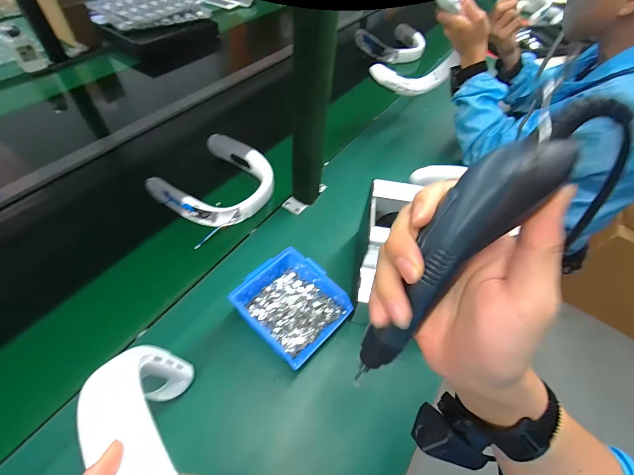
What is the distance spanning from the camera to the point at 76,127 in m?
1.093

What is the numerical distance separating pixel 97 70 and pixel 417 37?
114.3cm

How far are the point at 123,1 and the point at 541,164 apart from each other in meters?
1.563

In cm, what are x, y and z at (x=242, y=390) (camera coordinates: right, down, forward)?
(-10.1, 20.8, 41.2)

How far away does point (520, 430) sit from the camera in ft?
0.698

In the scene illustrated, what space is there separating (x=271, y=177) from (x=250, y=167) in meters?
0.061

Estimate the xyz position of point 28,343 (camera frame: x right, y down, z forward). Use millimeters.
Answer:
(-425, 156, 445)

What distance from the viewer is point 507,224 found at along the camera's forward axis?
0.169 metres

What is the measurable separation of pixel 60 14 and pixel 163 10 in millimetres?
338

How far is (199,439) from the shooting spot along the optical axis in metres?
0.382

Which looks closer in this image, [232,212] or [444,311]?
[444,311]

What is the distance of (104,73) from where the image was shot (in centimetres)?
103.9

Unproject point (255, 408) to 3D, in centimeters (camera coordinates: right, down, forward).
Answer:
(-8.2, 22.8, 40.4)

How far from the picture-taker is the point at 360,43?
3.846ft

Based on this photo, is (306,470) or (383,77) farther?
(383,77)

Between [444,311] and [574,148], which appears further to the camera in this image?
[444,311]

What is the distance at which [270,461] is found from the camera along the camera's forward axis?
1.227 feet

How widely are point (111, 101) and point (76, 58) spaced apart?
18.5 centimetres

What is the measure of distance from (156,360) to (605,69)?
871 millimetres

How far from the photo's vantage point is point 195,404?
397 mm

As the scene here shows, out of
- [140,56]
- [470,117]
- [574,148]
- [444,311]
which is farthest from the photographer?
[140,56]

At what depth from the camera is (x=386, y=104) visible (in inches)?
36.76

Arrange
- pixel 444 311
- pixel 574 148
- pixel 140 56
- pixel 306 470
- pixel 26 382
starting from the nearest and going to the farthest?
pixel 574 148
pixel 444 311
pixel 306 470
pixel 26 382
pixel 140 56
